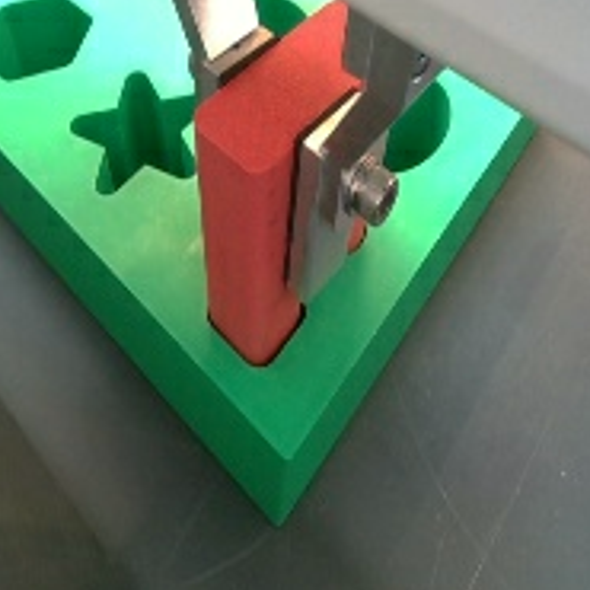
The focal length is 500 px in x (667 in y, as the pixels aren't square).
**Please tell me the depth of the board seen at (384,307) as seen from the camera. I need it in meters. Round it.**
It's roughly 0.17 m from the lens.

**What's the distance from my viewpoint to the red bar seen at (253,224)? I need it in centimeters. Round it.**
12 cm from the camera.

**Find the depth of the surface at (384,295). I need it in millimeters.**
Looks like 171 mm.

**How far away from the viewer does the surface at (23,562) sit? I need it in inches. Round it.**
Roughly 5 in from the viewpoint.

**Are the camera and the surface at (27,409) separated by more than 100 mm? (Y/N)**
Y

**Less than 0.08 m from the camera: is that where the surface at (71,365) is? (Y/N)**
N

